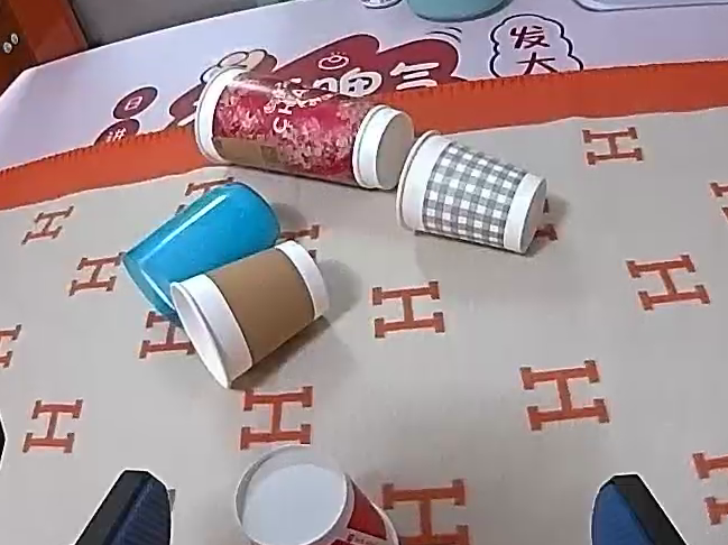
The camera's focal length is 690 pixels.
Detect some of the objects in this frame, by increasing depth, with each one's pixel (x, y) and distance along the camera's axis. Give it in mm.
brown paper cup: [237, 314], 397 mm
checkered paper cup: [448, 188], 434 mm
blue cup: [229, 223], 463 mm
red paper cup: [243, 118], 522 mm

